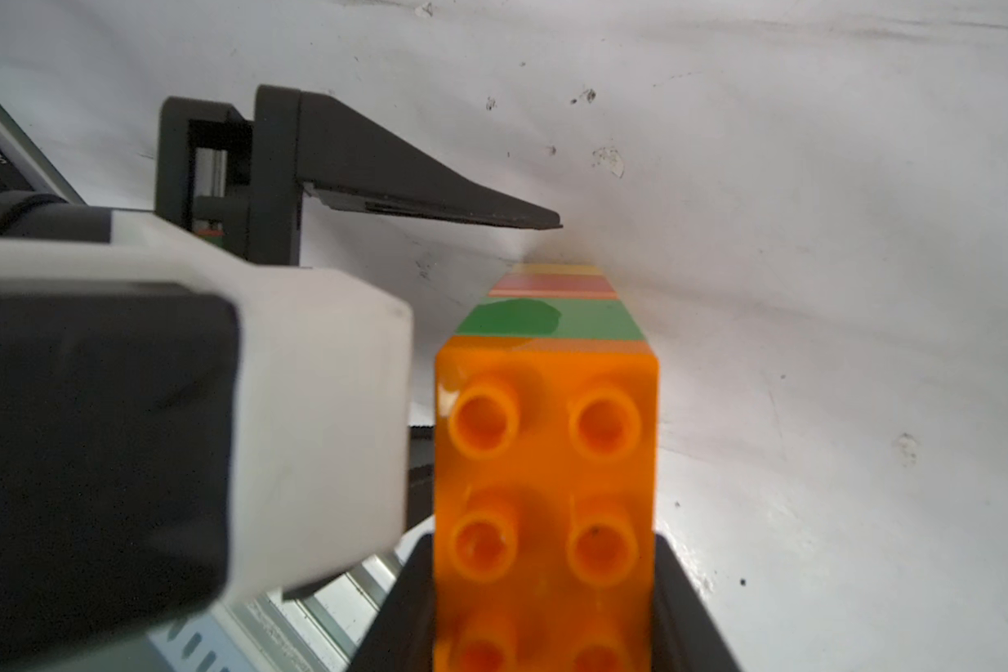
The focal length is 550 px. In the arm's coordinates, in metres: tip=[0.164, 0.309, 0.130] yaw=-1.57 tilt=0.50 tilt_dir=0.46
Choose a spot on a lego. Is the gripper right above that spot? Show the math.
Lego: pixel (547, 438)
Spot straight below the gripper: (543, 577)
Offset right in the image ≈ 0.005 m
Offset up in the image ≈ 0.028 m
Image right, in the arm's axes = (cos(yaw), sin(yaw)) = (cos(-1.57), sin(-1.57)) = (0.001, -1.000)
Image up, in the arm's axes = (-sin(yaw), cos(yaw)) = (1.000, 0.001)
Move = offset right · image right + offset up · image up = 0.005 · (0.001, -1.000) + 0.028 · (1.000, 0.001) = (0.028, -0.005) m
New position = tip + move = (0.164, 0.309) + (0.028, -0.005) = (0.192, 0.304) m
Distance to move = √(0.028² + (-0.005)²) = 0.028 m
Lined up (within 0.02 m)? 0.028 ≥ 0.02, so no
